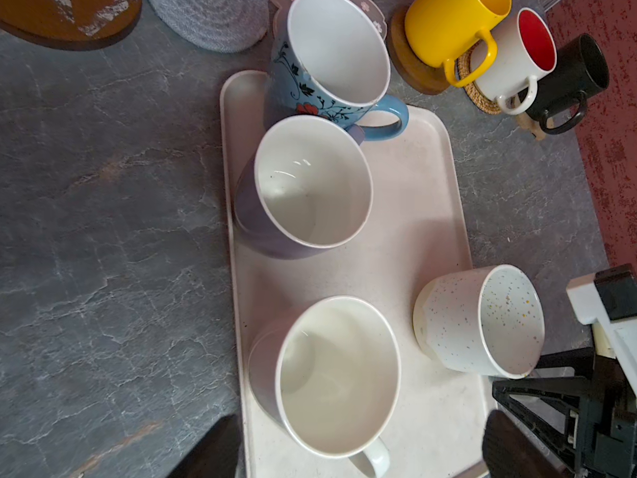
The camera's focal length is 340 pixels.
If only the left half of the picture were blacked out, would the plain white cup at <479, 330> be mostly blacked out too? no
If a hook dragged the wicker coaster at <483, 102> horizontally until it lined up with the picture's centre, would it move right or left? left
